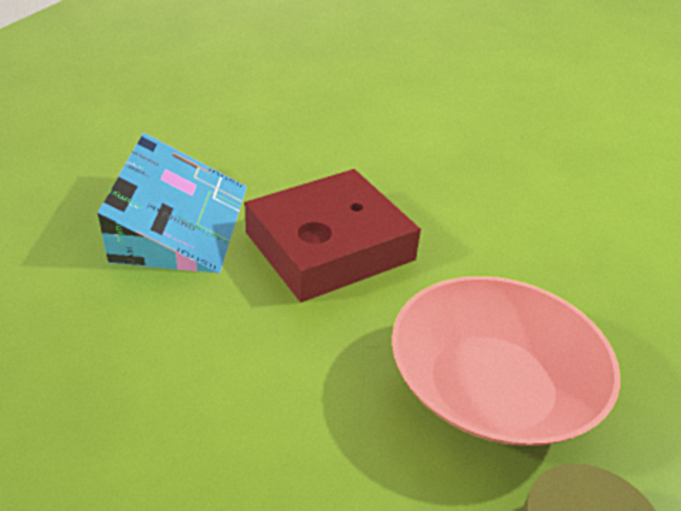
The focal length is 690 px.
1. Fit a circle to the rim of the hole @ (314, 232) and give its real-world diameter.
about 17mm
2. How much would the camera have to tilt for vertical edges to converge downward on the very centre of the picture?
about 50 deg
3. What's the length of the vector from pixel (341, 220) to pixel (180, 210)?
about 85mm
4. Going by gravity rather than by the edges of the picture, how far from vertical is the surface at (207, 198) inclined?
about 62 deg
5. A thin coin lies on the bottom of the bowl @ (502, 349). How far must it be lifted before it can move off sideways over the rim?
about 19mm
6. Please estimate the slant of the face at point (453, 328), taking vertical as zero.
about 49 deg
